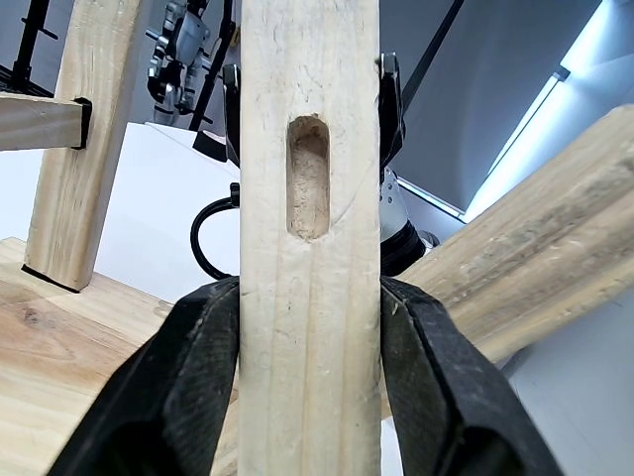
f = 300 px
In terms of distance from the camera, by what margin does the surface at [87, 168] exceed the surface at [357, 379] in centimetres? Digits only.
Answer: 11.7
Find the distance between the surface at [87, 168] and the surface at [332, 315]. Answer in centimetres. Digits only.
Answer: 20.9
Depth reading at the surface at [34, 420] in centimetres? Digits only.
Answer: 15.1
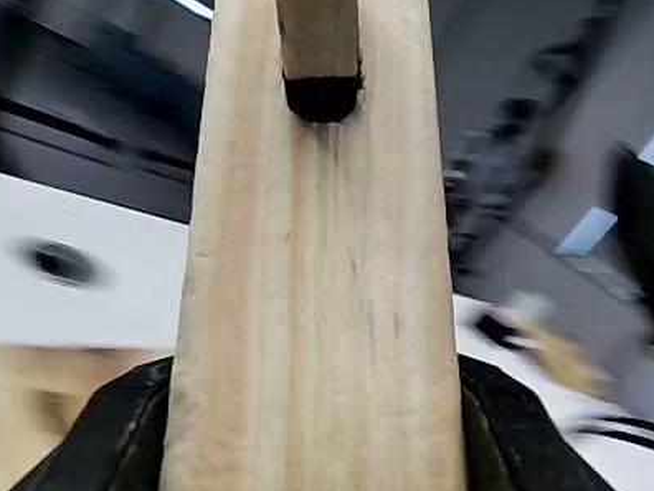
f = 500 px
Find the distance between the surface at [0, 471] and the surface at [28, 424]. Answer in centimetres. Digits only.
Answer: 2.1
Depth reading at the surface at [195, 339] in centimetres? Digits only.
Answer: 7.4
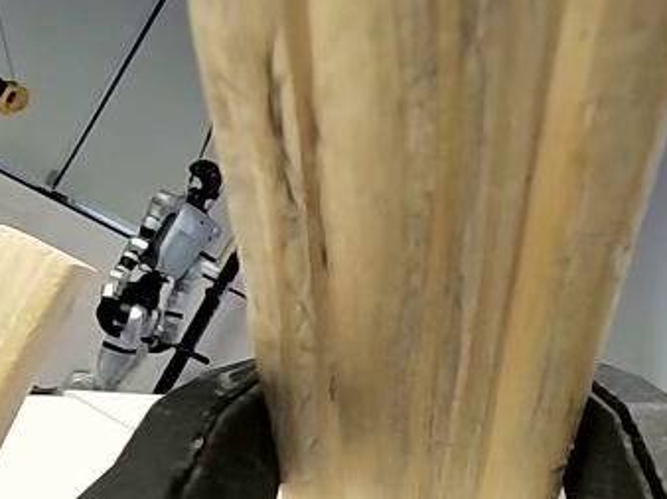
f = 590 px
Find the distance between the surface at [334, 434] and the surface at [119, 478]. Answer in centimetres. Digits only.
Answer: 2.4
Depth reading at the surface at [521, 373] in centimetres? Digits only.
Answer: 6.7
